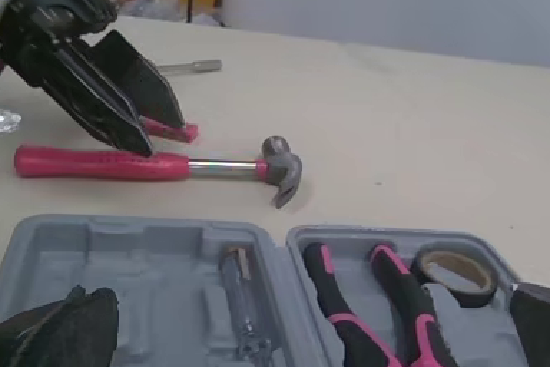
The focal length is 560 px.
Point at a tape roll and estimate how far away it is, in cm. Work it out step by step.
Location: (436, 264)
Edge pixels: (416, 256), (493, 295)
Apparent span = √((493 − 416)² + (295 − 256)²) = 86 px
Real span ≈ 4.4 cm
Depth = focal length × real span ÷ apparent span = 560 × 4.4 ÷ 86 = 28.7 cm
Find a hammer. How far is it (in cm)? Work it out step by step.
Location: (280, 167)
Edge pixels: (16, 172), (301, 172)
Apparent span = 301 − 16 = 285 px
Real span ≈ 17.4 cm
Depth = focal length × real span ÷ apparent span = 560 × 17.4 ÷ 285 = 34.2 cm
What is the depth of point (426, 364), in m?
0.224
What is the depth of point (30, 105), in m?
0.418
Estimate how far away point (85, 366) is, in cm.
8.2
